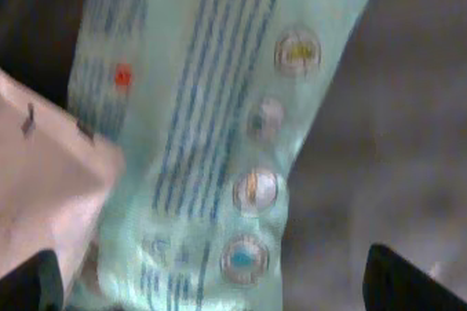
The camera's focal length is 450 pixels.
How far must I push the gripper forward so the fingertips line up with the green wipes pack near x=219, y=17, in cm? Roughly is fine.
4 cm
